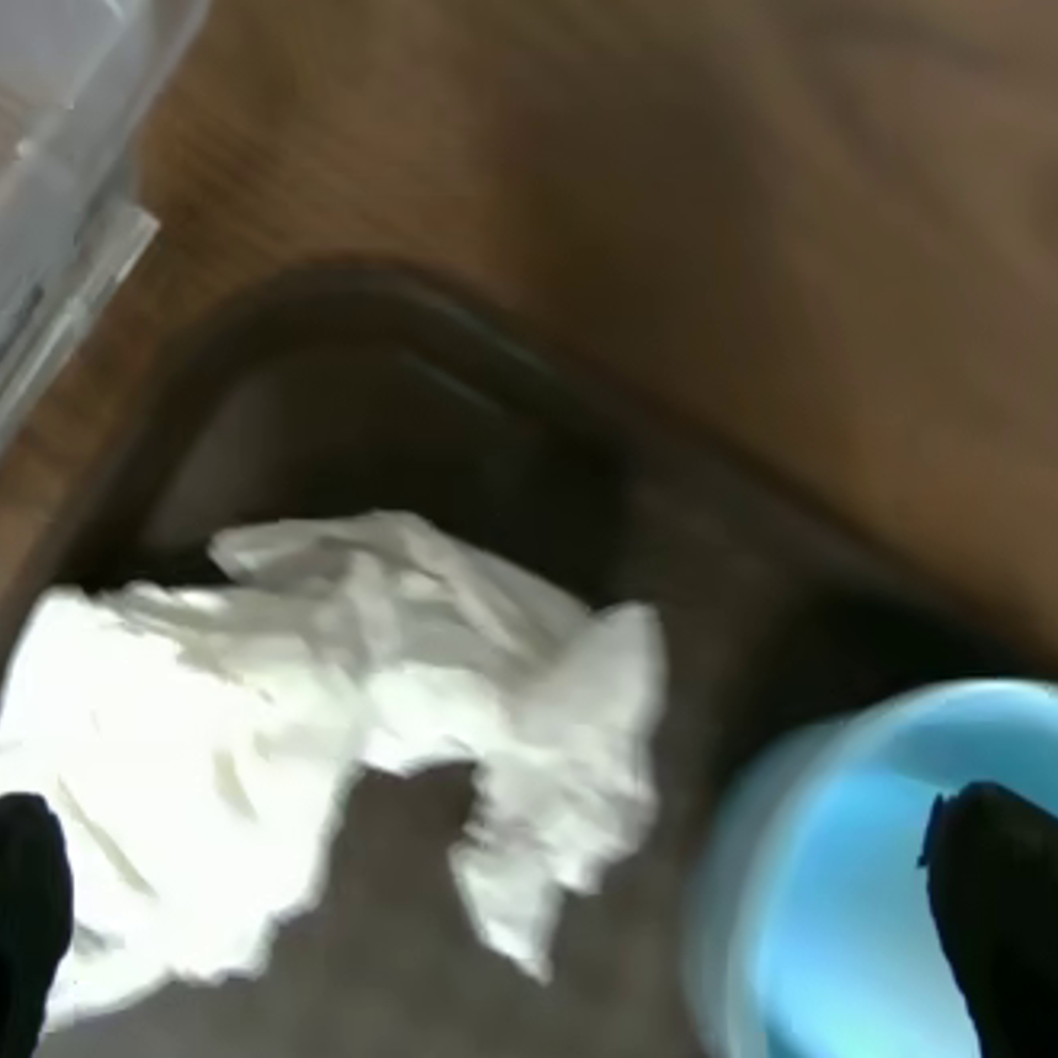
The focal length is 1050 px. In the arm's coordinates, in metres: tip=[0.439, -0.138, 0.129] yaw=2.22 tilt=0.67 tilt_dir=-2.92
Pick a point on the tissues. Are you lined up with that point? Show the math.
Tissues: at (312, 719)
Where the gripper would land if lowered straight down: (325, 751)
Gap right in the picture ≈ -0.003 m
Gap up in the picture ≈ 0.005 m
Picture right, in the arm's axes = (cos(yaw), sin(yaw)) = (cos(2.22), sin(2.22)) = (-0.605, 0.797)
Picture up, in the arm's axes = (-sin(yaw), cos(yaw)) = (-0.797, -0.605)
Move = gap right × picture right + gap up × picture up = -0.003 × (-0.605, 0.797) + 0.005 × (-0.797, -0.605) = (-0.002, -0.005) m
Target = tip + move = (0.439, -0.138) + (-0.002, -0.005) = (0.437, -0.143) m
Length of the move = √((-0.002)² + (-0.005)²) = 0.005 m
Lined up (within 0.02 m)? 0.005 < 0.02, so yes
